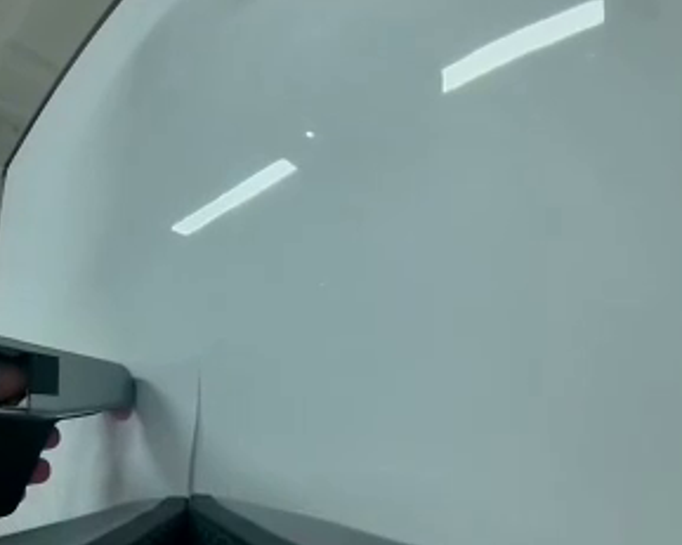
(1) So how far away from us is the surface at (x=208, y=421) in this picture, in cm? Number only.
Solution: 15.1
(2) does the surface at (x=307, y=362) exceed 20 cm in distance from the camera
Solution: No
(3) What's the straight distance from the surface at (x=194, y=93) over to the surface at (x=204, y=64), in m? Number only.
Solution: 0.022
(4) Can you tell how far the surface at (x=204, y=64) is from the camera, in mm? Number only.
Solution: 208
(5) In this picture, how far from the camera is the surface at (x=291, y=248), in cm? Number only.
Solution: 15.3
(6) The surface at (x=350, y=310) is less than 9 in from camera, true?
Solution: Yes
